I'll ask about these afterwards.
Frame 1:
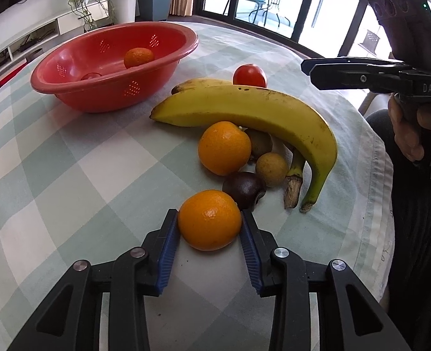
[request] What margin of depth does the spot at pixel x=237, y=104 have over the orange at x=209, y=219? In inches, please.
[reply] 1.1 inches
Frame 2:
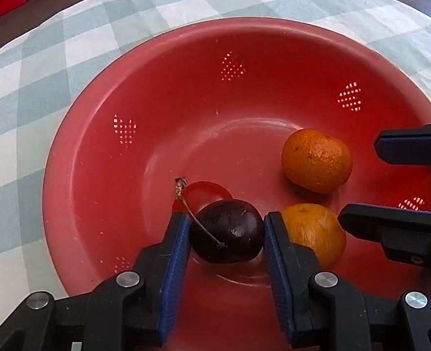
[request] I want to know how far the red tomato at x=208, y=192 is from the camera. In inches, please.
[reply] 6.1 inches
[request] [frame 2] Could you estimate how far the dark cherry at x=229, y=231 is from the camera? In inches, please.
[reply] 4.7 inches
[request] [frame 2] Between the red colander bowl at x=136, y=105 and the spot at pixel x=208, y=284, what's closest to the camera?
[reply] The spot at pixel x=208, y=284
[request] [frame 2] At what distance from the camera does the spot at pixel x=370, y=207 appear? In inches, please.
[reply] 4.3 inches
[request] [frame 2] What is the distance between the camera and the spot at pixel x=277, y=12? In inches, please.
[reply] 11.4 inches
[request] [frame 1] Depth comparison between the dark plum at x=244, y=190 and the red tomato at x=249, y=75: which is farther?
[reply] The red tomato
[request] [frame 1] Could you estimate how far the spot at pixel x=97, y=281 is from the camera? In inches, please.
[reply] 2.4 inches
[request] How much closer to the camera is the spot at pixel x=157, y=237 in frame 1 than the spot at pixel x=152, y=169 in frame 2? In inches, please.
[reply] 3.5 inches
